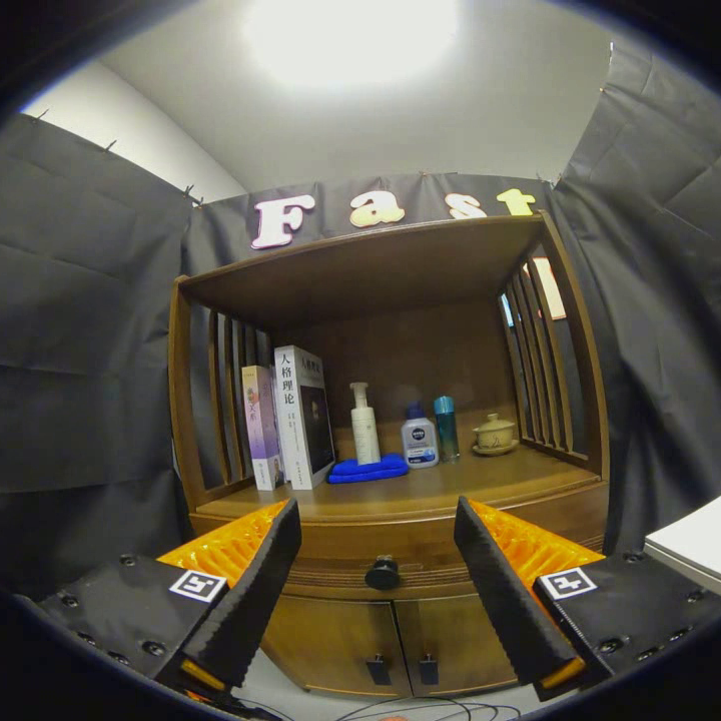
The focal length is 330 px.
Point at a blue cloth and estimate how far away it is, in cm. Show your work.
Pixel: (346, 474)
Edge pixels: (330, 474), (406, 463)
Size in the image = √((406 - 330)² + (474 - 463)²) = 77 px
Actual size ≈ 13.0 cm
Distance from the camera = focal length × actual size / size in the image = 330 × 13.0 / 77 = 55.7 cm
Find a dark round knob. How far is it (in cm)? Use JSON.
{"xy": [382, 574], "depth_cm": 30.5}
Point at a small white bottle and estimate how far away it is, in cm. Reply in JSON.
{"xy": [418, 429], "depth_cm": 57.3}
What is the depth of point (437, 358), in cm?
69.2
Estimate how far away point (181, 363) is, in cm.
41.0
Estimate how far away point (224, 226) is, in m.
1.076
